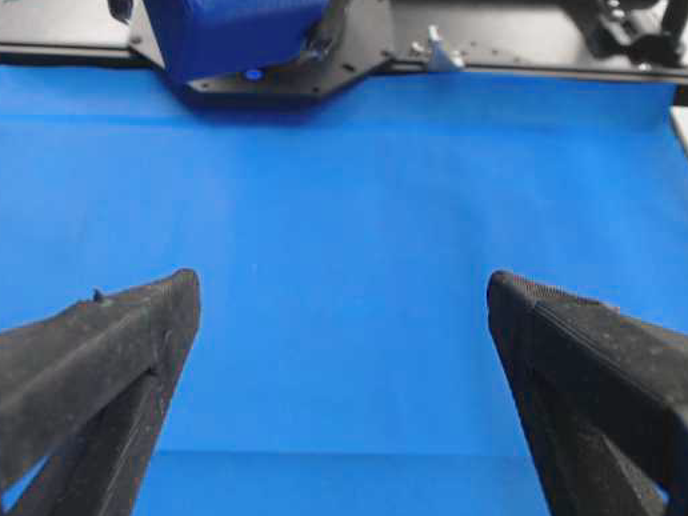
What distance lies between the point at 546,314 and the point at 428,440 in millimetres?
333

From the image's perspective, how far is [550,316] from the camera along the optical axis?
13.0 centimetres

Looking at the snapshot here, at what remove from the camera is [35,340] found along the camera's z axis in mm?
116

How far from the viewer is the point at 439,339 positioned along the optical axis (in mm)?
500

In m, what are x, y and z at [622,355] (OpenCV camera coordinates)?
(0.036, 0.013, 0.111)

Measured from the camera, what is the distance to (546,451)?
0.135 m

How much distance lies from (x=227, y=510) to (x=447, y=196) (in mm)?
272

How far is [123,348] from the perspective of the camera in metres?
0.125

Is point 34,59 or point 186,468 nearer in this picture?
point 186,468

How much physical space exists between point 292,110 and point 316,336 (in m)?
0.210

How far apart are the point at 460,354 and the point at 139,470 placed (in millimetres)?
372

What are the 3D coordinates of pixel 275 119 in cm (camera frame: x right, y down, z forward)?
(-5.1, -10.3, 62.7)

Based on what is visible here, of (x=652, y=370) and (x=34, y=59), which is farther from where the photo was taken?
(x=34, y=59)

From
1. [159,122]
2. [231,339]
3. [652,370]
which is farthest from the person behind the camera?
[159,122]

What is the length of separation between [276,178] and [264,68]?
9.7 cm

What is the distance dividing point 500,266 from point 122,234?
9.52 inches

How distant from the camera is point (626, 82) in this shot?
0.665m

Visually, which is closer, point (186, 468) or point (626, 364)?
point (626, 364)

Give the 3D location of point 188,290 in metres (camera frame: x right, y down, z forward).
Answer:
(-0.029, 0.006, 0.158)

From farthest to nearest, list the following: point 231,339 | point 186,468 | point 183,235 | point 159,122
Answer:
point 159,122, point 183,235, point 231,339, point 186,468

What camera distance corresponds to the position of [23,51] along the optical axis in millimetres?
633

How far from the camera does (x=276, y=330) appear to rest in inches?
19.41

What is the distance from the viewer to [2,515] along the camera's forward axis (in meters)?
0.091
